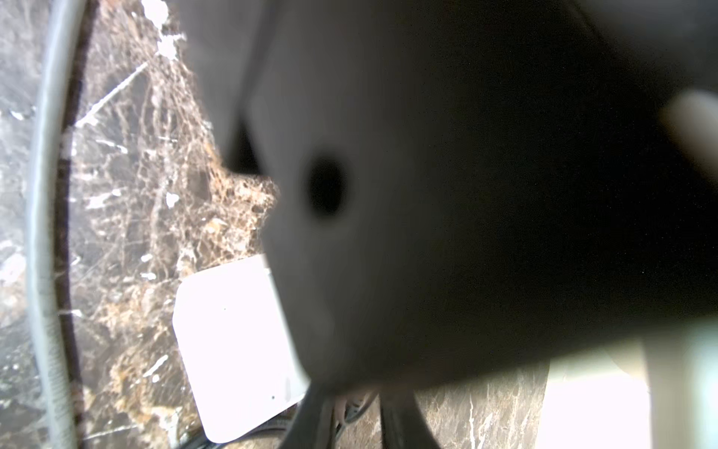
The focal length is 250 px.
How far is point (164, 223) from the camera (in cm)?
10.6
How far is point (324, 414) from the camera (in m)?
0.066
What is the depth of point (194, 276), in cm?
11.2
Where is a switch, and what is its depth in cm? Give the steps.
Location: (233, 350)
Opposite edges: (208, 269), (262, 423)
Size in the image = sqrt((262 - 208)**2 + (423 - 269)**2) = 163 px
Physical size ~ 7.3 cm
Distance = focal length * physical size / size in the image = 250 * 7.3 / 163 = 11.2 cm
